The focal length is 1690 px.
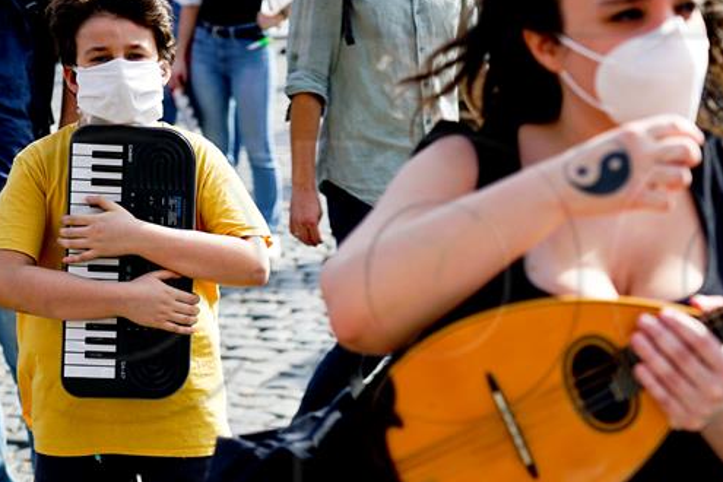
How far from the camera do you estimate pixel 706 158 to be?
2.27 m

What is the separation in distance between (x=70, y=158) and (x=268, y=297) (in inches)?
165

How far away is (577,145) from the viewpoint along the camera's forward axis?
228 cm

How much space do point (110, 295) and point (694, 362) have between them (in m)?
1.88

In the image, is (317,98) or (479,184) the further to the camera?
(317,98)

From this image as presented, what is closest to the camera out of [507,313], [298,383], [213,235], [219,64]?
[507,313]

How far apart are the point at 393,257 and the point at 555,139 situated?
35cm

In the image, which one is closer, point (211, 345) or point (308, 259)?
point (211, 345)

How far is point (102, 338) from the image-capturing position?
374 cm

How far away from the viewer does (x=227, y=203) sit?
377cm

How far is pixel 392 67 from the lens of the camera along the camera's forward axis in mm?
4670

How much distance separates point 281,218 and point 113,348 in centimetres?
526

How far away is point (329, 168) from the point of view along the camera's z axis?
470cm

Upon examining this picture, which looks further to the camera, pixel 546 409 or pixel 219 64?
pixel 219 64

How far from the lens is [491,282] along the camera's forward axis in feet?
7.09

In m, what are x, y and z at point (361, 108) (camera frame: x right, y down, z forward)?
(0.00, -0.37, 4.68)

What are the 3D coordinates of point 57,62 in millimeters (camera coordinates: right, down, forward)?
(-885, -522, 4964)

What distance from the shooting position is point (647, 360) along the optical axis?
81.2 inches

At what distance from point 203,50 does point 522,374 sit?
6.37 m

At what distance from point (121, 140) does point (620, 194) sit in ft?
6.24

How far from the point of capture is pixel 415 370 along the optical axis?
2.14m

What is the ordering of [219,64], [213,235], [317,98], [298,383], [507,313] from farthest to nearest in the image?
[219,64], [298,383], [317,98], [213,235], [507,313]

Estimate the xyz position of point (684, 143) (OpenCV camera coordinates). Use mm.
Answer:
(382, -115, 1986)
